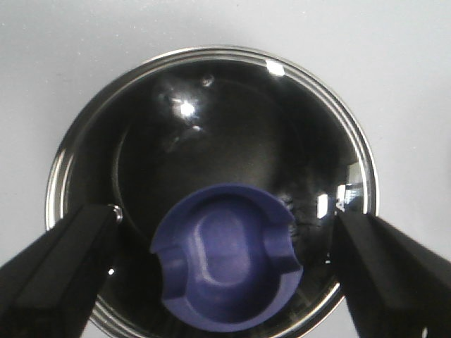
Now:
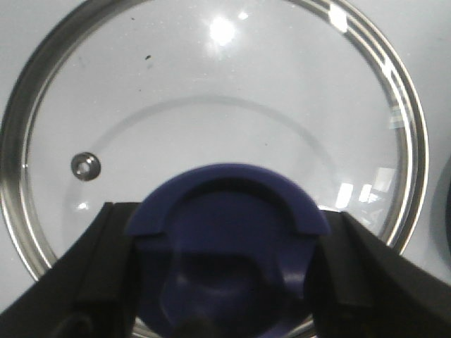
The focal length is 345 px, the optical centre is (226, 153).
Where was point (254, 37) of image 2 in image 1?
out of view
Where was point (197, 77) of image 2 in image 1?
out of view
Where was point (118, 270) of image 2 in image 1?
on the gripper
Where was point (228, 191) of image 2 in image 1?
moved
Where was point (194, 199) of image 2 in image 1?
moved
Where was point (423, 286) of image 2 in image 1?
on the gripper
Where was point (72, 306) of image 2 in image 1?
on the gripper
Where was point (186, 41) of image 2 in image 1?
out of view
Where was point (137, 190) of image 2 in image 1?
out of view
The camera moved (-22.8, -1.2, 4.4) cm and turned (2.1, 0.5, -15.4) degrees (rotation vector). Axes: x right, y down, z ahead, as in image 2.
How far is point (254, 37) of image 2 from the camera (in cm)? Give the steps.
Same point in image 1: out of view, so can't triangulate
Depth by eye ≈ 19.6 cm
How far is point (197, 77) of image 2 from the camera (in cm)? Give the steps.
Same point in image 1: out of view, so can't triangulate
Depth by eye ≈ 19.7 cm
